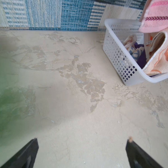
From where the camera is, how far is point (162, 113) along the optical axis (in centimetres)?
35.7

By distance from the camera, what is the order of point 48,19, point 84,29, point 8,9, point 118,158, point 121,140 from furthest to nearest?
1. point 84,29
2. point 48,19
3. point 8,9
4. point 121,140
5. point 118,158

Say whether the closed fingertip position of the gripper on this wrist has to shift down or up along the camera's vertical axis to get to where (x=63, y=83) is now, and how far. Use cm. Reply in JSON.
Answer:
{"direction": "up", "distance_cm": 5.2}

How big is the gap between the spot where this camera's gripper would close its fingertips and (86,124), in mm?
170

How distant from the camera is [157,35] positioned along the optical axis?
0.807ft

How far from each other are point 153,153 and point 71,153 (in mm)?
237

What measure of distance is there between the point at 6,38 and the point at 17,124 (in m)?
0.270

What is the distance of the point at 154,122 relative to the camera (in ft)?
1.075

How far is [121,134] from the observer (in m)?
0.273

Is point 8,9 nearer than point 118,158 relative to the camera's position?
No

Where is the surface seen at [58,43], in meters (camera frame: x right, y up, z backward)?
(-0.100, 0.148, -0.364)

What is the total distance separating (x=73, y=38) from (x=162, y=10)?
0.296 m

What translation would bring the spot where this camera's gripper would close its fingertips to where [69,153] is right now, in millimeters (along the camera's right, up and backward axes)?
(-30, -99, -121)

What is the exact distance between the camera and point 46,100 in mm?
253

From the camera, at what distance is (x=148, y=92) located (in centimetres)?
38.8

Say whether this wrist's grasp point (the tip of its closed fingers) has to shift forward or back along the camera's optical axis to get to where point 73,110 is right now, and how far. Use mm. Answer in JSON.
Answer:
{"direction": "forward", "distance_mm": 167}

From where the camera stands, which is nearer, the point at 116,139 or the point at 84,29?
the point at 116,139

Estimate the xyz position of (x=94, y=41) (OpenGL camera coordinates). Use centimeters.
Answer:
(4.7, 18.5, -43.6)

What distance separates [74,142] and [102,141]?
7.3cm

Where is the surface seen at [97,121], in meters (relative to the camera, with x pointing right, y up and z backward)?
(0.038, -0.099, -0.270)

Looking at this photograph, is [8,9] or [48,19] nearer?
[8,9]

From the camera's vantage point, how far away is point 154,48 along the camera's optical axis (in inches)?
10.86

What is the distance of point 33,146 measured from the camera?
0.276ft

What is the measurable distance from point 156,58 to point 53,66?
12.00 inches

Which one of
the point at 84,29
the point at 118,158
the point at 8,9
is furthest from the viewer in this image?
the point at 84,29

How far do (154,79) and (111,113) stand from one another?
0.147m

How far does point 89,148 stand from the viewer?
23.4 cm
